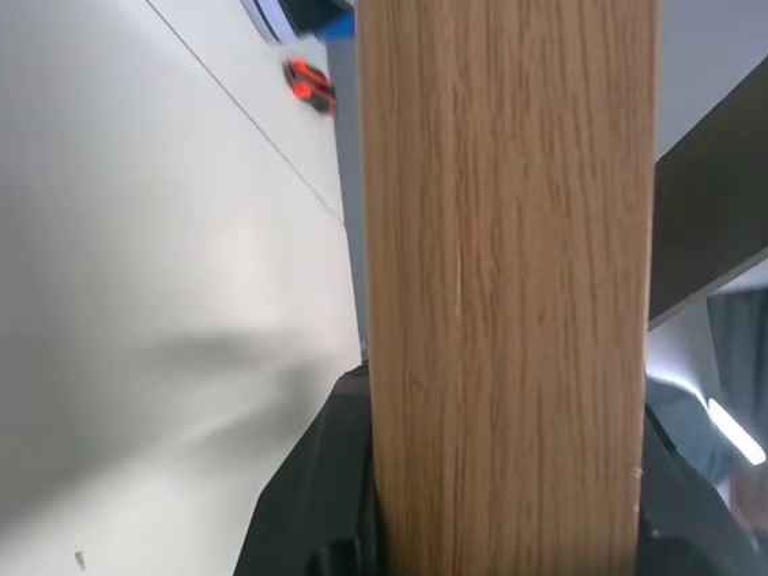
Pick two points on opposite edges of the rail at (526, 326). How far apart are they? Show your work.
True size ≈ 2.9 cm
Endpoints: (368, 326), (646, 326)
Size in the image = 646 - 368 = 278 px
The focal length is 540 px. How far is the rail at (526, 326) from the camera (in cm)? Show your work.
Distance from the camera = focal length × true size / size in the image = 540 × 2.9 / 278 = 5.6 cm
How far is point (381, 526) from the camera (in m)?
0.06
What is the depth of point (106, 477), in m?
0.18
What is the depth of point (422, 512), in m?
0.06
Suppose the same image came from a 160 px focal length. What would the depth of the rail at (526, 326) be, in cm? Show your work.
Distance from the camera = focal length × true size / size in the image = 160 × 2.9 / 278 = 1.7 cm
